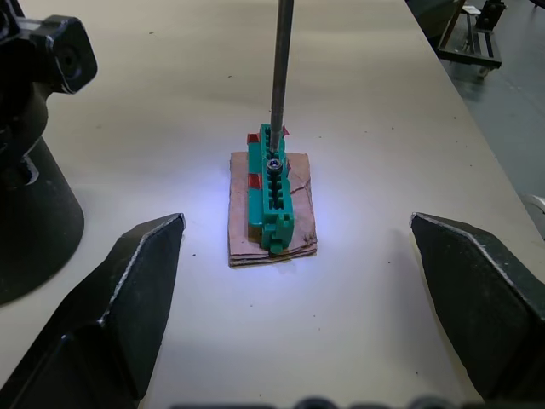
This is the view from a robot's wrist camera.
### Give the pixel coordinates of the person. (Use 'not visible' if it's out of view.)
not visible

### Check whether the camera can see a small green block. (yes/no)
Yes

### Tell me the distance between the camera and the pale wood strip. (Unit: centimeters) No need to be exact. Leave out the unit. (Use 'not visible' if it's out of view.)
not visible

